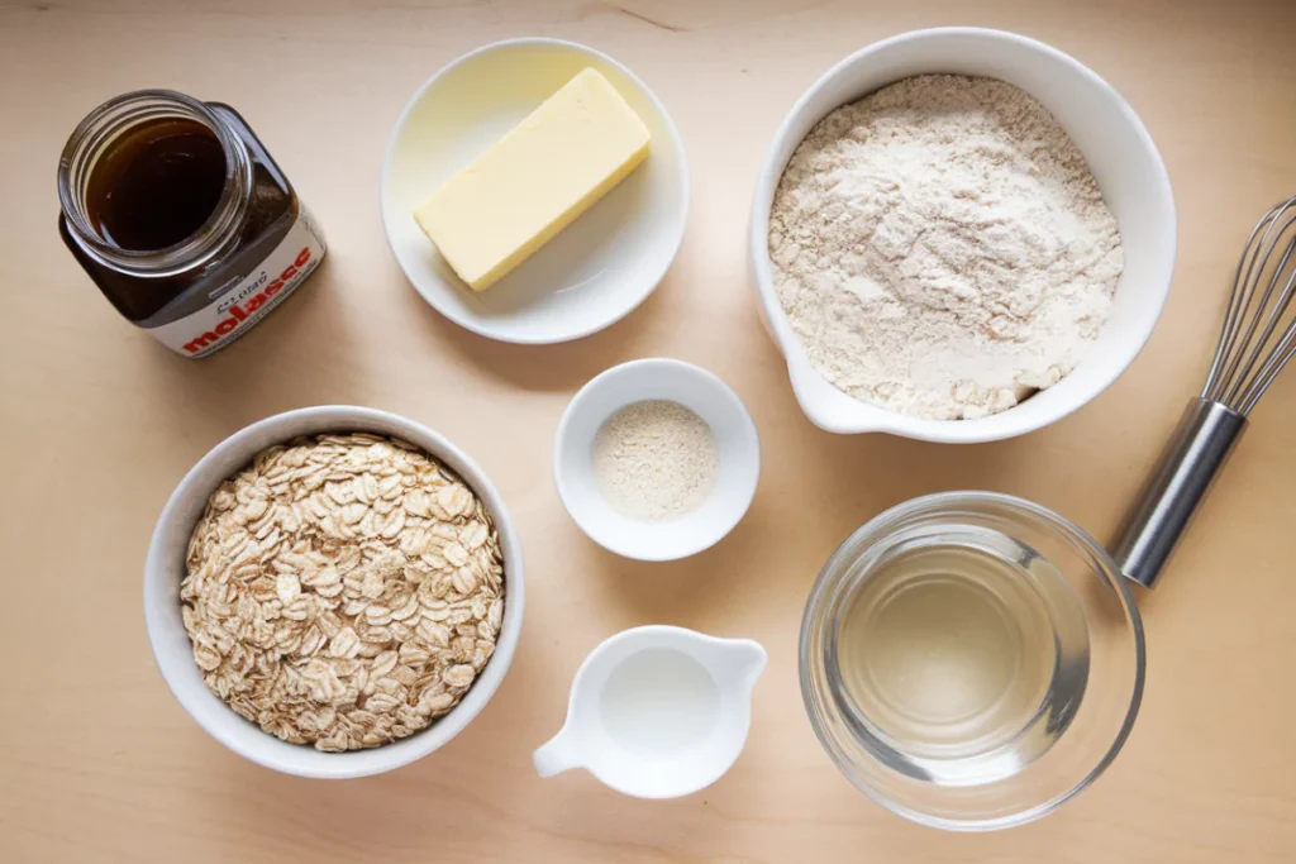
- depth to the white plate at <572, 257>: 66cm
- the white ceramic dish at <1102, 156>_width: 18cm
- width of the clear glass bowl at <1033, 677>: 14cm
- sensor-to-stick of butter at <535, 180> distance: 63cm
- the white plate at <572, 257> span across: 14cm
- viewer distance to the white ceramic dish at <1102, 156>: 60cm
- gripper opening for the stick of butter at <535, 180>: 5cm
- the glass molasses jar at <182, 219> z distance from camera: 59cm
